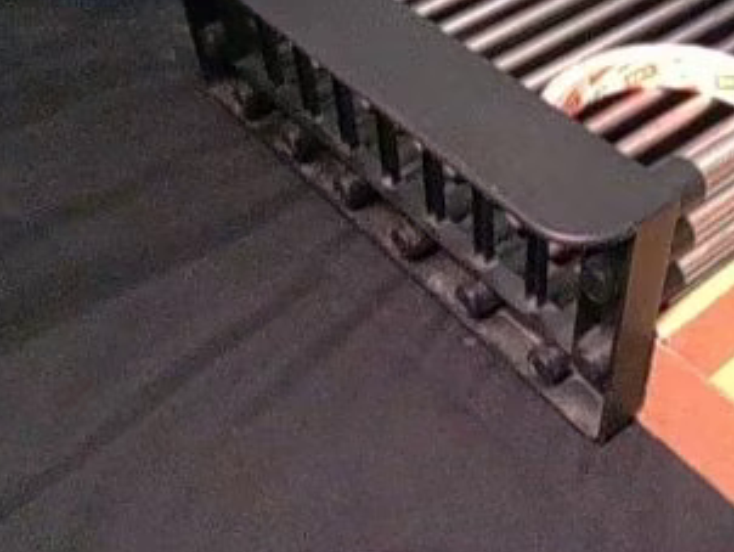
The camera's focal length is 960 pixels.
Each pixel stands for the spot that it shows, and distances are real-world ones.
the point at (501, 302)–the point at (295, 127) distance: 10.9 cm
real distance the point at (516, 71) to the point at (280, 358): 14.7 cm
camera-nearest of the point at (548, 234) and the point at (280, 358): The point at (548, 234)
nearest pick (the point at (516, 71), the point at (501, 302)): The point at (501, 302)
closer to viewer the point at (295, 127) vs the point at (343, 468): The point at (343, 468)
range to the point at (426, 271): 30.2 cm
the point at (343, 468) to the point at (426, 271) dist: 7.2 cm
